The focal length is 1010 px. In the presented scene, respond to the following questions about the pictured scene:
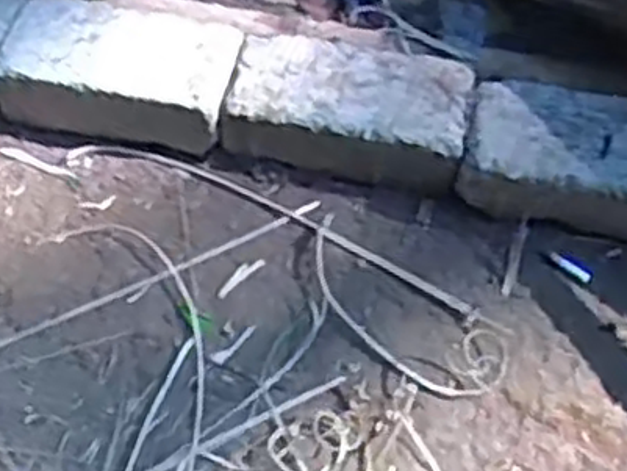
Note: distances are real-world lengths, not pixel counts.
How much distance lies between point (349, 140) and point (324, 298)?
0.451ft

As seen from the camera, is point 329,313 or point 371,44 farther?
point 371,44

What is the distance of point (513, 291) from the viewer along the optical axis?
860 millimetres

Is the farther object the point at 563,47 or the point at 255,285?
the point at 563,47

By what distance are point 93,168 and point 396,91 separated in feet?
0.919

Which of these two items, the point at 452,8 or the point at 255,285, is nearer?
the point at 255,285

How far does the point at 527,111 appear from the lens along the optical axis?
874 millimetres

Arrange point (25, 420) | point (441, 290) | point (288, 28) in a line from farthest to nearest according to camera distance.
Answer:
point (288, 28) > point (441, 290) > point (25, 420)

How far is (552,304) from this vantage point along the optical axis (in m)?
0.844

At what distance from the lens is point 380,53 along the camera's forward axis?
915 millimetres

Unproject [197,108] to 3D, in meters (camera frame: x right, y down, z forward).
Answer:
(-0.100, -0.109, 0.867)

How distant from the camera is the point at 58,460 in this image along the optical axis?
743 mm

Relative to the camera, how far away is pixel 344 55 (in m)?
0.908

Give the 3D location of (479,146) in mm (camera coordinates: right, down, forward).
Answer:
(136, -74, 849)

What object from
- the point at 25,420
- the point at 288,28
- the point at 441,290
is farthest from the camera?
the point at 288,28

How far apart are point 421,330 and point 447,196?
0.131 m

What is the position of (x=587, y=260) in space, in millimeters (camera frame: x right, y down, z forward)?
(228, 21, 869)

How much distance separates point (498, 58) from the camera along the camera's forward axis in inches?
36.86

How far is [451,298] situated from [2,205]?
399 mm

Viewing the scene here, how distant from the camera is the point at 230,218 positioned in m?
0.893

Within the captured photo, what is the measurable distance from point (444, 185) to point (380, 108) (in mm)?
87

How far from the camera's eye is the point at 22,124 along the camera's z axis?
923 mm

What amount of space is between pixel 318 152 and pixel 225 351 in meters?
0.197
